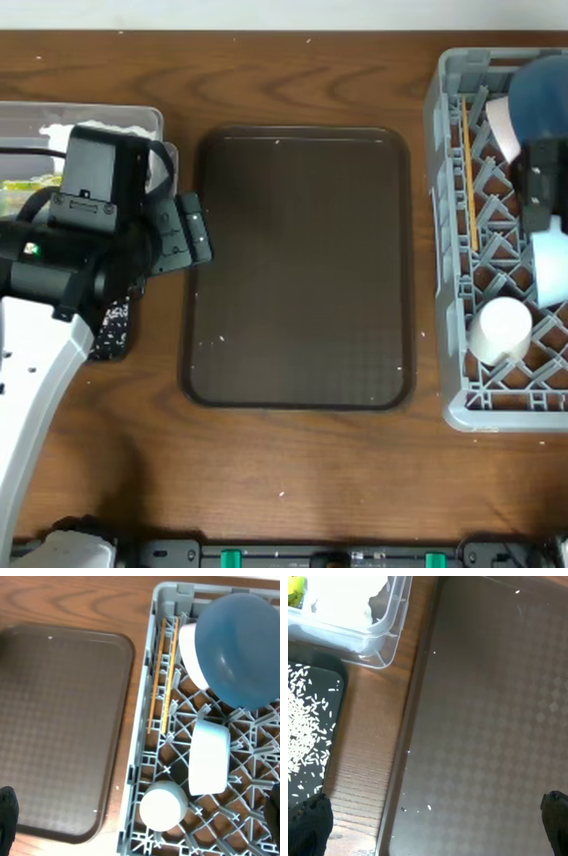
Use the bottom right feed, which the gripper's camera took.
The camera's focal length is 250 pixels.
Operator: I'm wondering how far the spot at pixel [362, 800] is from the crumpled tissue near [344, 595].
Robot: 22.8 centimeters
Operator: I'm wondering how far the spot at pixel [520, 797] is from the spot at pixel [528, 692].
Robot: 13.6 centimeters
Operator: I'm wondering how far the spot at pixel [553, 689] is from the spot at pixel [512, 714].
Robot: 7.0 centimeters
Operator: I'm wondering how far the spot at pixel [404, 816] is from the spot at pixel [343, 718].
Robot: 13.3 centimeters
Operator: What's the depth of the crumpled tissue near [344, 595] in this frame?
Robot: 27.6 centimeters
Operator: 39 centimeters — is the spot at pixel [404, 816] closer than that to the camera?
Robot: yes
